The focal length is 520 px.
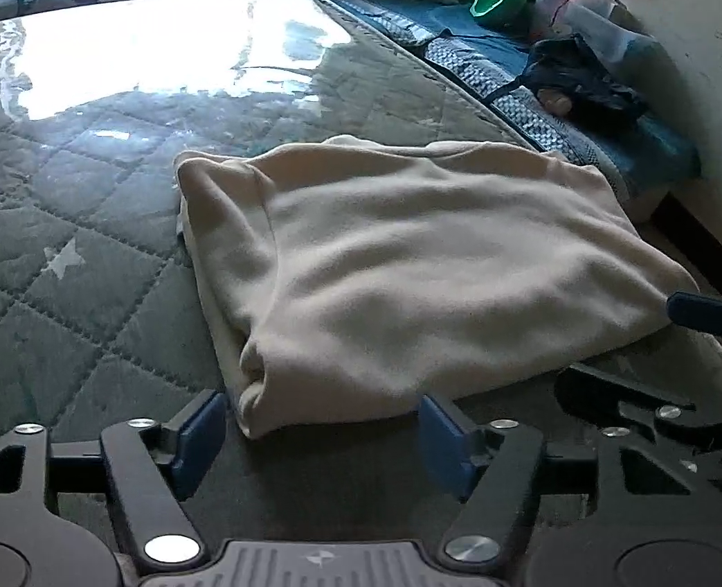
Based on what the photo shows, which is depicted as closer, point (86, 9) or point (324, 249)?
point (324, 249)

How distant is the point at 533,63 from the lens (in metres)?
1.32

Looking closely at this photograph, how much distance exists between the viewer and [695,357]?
277 millimetres

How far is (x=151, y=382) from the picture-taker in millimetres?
187

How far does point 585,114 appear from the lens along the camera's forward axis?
1298 mm

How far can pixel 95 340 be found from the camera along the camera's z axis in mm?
192

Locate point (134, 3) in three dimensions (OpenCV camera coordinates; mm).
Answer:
(-242, -315, 456)

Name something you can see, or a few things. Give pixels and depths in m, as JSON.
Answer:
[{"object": "quilted table", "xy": [9, 240], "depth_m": 0.211}, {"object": "cream garment", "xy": [423, 275], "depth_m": 0.231}]

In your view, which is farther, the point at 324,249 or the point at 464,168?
the point at 464,168

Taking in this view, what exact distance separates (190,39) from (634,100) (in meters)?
1.35

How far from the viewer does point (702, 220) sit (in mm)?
1602

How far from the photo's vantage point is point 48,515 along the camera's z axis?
6.0 centimetres

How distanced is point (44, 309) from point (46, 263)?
0.03 metres

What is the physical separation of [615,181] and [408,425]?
1.24 metres

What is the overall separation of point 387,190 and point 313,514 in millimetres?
164

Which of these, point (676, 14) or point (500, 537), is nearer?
point (500, 537)

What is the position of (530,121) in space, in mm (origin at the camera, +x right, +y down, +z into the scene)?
(465, -459, 1288)

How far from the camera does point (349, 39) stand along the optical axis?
0.48 m
